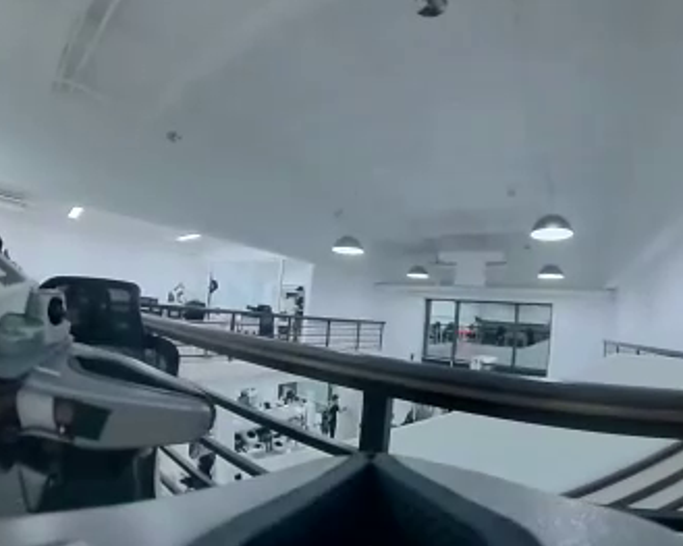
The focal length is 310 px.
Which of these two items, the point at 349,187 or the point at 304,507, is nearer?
the point at 304,507

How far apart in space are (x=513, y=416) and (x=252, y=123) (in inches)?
159.19

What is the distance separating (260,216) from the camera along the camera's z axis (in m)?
5.075

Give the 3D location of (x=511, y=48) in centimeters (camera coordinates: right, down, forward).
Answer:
(140.4, -196.8, 218.5)

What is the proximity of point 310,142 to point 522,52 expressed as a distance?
2.593 meters

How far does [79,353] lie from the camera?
164 millimetres

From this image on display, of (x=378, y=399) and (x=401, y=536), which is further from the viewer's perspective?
(x=378, y=399)

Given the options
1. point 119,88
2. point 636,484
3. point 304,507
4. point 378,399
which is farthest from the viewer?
point 119,88

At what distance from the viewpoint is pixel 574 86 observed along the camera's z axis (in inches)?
90.11

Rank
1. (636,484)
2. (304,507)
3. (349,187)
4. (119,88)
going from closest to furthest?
(304,507), (636,484), (119,88), (349,187)

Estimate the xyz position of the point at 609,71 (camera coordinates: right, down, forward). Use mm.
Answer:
(2322, -1883, 1995)

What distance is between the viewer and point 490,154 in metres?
3.517

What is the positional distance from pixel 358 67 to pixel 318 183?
214.3 cm

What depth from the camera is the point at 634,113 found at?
223.9cm

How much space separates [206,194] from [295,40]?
256.9 centimetres

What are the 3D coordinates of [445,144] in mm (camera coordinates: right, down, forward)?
(1228, -1581, 3563)

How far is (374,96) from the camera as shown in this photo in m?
3.091

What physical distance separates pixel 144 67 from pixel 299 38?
171.6 centimetres

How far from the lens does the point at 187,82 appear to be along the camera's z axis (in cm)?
302.7

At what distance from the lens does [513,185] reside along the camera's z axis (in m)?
3.961

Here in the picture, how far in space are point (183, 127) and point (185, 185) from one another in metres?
0.895

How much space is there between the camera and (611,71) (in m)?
1.984
